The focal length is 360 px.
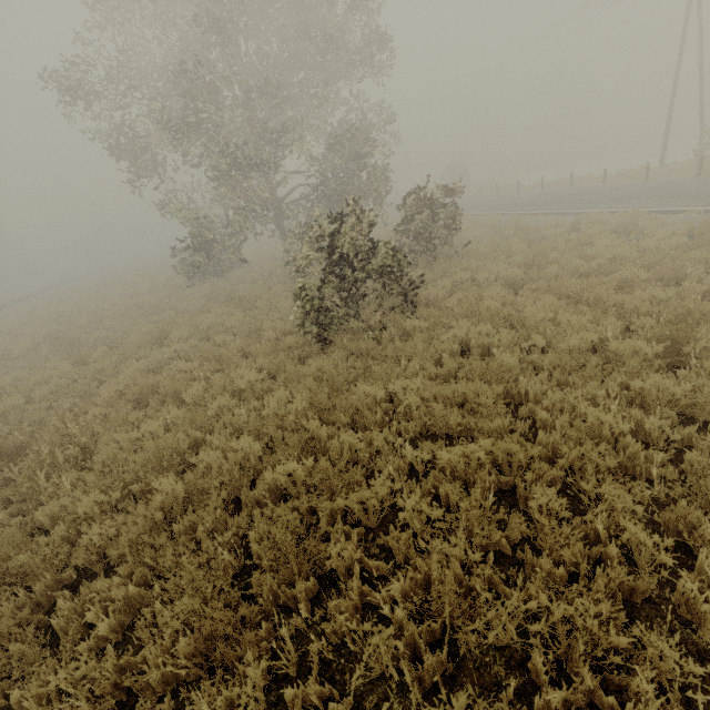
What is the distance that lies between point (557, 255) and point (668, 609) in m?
10.6

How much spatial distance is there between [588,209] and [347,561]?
19330 millimetres

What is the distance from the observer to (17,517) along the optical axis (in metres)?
5.75

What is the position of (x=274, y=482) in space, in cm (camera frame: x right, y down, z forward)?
(-104, 164, 459)

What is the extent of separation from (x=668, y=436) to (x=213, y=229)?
18925 mm

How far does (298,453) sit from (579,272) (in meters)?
8.71

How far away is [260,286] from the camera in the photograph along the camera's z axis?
633 inches

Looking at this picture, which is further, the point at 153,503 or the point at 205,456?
the point at 205,456

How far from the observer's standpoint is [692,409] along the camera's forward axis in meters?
4.66

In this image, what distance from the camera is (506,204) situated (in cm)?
2342

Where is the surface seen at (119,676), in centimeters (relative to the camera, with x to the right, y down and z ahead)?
(-216, 294, 325)

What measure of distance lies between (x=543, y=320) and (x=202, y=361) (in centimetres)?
829

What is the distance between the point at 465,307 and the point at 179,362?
7586mm

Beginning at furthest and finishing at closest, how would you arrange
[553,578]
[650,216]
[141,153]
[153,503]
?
[141,153] > [650,216] > [153,503] > [553,578]

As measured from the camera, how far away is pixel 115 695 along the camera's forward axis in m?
3.14

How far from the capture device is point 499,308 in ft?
28.3

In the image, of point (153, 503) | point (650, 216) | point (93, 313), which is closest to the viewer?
point (153, 503)

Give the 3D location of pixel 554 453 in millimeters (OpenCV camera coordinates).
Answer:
(2557, 1261, 4559)

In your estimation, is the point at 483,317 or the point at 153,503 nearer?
the point at 153,503

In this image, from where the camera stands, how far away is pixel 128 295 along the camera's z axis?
22078 mm

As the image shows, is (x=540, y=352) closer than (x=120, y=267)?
Yes
